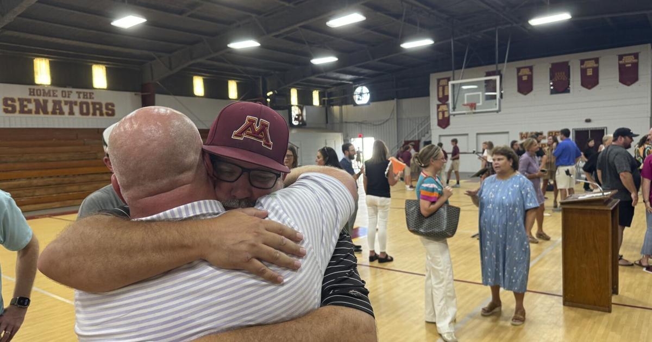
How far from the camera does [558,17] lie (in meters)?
11.2

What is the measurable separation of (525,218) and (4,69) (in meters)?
15.8

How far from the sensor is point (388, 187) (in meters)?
5.87

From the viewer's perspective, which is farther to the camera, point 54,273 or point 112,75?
point 112,75

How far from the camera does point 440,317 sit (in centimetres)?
358

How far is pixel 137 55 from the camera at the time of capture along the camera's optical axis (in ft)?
49.8

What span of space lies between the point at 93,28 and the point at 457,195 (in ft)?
39.3

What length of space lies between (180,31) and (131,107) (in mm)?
5144

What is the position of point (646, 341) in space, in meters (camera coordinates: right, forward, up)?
(2.59, 3.34, -1.38)

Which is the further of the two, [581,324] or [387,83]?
[387,83]

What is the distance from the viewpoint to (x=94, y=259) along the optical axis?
0.83 metres

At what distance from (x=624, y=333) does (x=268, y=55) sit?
15291 millimetres

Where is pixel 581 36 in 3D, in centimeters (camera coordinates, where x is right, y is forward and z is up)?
(980, 1589, 518)

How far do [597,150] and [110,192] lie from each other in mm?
16273

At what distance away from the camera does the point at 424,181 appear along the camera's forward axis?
3.78m

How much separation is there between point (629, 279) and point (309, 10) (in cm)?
929

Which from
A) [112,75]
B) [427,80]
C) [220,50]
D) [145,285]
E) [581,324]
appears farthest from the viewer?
[427,80]

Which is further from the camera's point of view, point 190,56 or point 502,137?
point 502,137

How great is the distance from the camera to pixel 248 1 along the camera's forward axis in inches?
436

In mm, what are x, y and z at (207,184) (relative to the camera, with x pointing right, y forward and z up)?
(-282, 983, -32)

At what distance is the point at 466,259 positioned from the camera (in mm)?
6008

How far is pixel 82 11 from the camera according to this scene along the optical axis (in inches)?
419

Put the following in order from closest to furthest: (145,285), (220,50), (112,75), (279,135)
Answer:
(145,285), (279,135), (220,50), (112,75)
